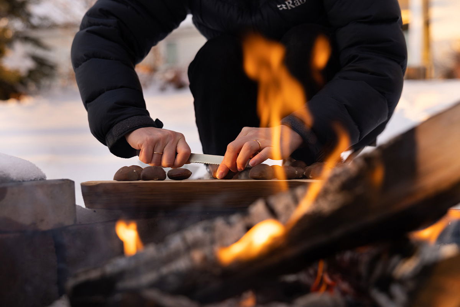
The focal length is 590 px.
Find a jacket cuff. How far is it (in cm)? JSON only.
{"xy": [125, 128], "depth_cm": 102.4}
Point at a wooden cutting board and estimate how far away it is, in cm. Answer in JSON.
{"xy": [179, 194], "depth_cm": 90.9}
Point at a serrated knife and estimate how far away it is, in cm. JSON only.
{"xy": [202, 158], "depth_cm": 99.6}
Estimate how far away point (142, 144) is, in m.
0.990
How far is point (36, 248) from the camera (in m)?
0.874
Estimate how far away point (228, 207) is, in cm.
91.8
